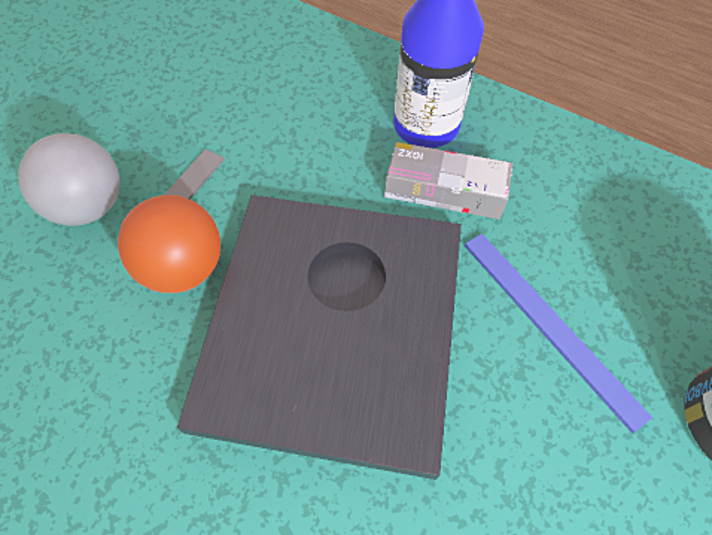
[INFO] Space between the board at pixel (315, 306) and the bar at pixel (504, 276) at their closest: 0.006 m
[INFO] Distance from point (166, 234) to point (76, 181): 0.088 m
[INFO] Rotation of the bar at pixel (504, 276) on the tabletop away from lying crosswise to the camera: 56 degrees
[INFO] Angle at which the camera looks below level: 61 degrees
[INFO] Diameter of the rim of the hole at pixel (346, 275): 0.054 m
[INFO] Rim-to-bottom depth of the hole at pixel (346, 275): 0.014 m
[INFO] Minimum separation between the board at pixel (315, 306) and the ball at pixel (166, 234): 0.008 m
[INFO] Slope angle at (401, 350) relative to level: 0 degrees
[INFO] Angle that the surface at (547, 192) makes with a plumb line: 90 degrees
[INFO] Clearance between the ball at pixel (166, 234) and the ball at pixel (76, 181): 0.033 m
